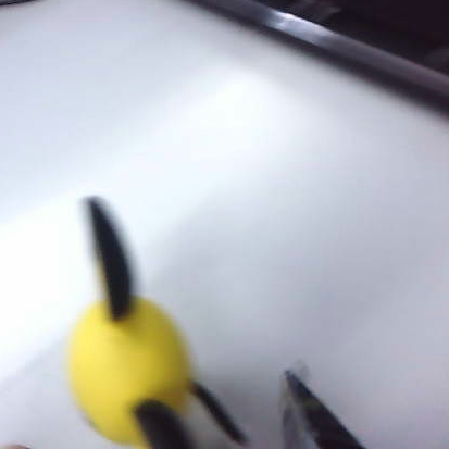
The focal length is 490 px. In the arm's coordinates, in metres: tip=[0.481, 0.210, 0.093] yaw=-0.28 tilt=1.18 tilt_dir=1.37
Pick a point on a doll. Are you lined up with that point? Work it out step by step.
Doll: at (126, 363)
Where the gripper would land if lowered straight down: (124, 397)
Gap right in the image ≈ 0.000 m
Gap up in the image ≈ 0.007 m
Image right, in the arm's axes = (cos(yaw), sin(yaw)) = (cos(-0.28), sin(-0.28)) = (0.961, -0.276)
Image up, in the arm's axes = (-sin(yaw), cos(yaw)) = (0.276, 0.961)
Move = gap right * image right + gap up * image up = 0.000 * (0.961, -0.276) + 0.007 * (0.276, 0.961) = (0.002, 0.007) m
Goal = tip + move = (0.481, 0.210) + (0.002, 0.007) = (0.483, 0.217) m
Length of the move = sqrt(0.002^2 + 0.007^2) = 0.007 m
Lined up (within 0.02 m)? 0.007 < 0.02, so yes
